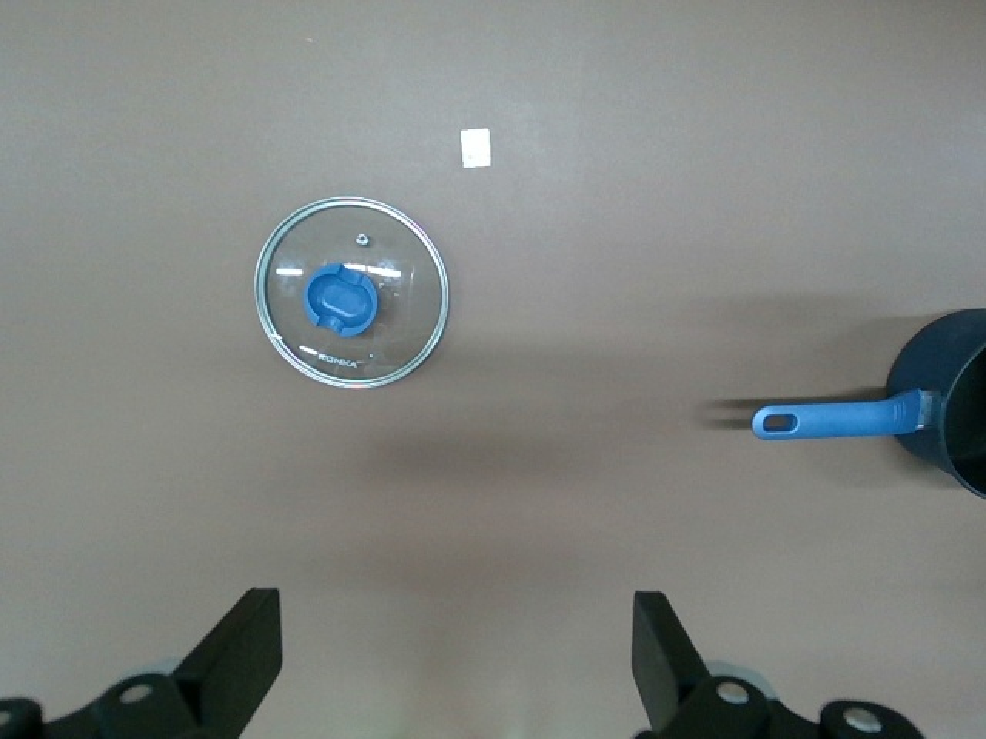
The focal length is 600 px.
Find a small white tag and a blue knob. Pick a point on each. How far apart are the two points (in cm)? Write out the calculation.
Small white tag: pixel (478, 137), depth ≈ 50.9 cm
Blue knob: pixel (341, 293), depth ≈ 49.2 cm
Offset in the image plane ≈ 17.6 cm
Depth offset = 50.9 − 49.2 = 1.7 cm
Total distance = √(offset in the image plane² + depth offset²) = √(17.6² + 1.7²) = 17.7 cm
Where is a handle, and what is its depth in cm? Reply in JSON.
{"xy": [902, 414], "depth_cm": 50.6}
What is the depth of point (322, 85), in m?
0.494
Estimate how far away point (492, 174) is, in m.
0.517
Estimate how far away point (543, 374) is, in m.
0.562
